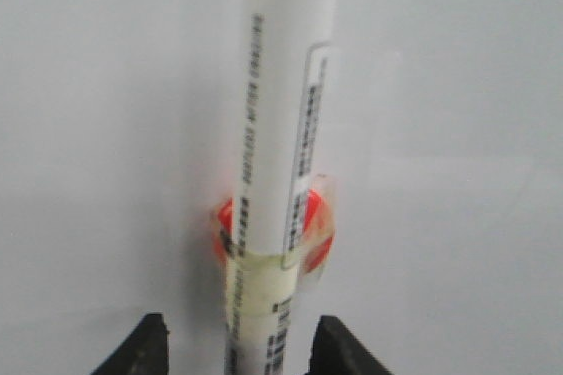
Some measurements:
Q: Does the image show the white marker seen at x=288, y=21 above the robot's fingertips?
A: Yes.
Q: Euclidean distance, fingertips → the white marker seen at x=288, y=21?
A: About 7.3 cm.
